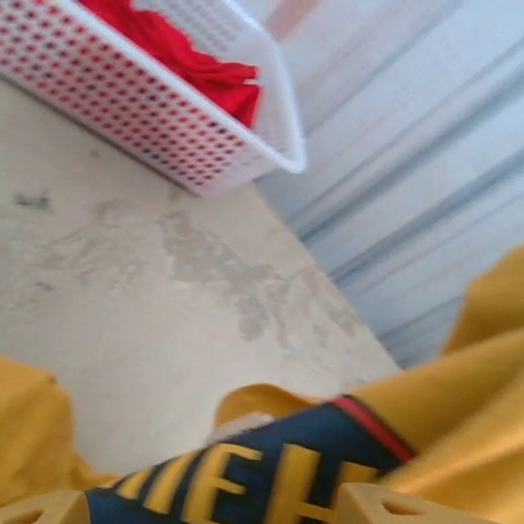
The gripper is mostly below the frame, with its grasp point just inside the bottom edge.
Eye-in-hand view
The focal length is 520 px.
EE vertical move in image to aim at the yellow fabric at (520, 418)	Up.
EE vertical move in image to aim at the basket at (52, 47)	Up.
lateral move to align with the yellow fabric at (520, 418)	0.06 m right.
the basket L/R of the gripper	Left.
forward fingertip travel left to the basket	0.36 m.
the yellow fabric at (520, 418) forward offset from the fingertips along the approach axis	0.01 m.
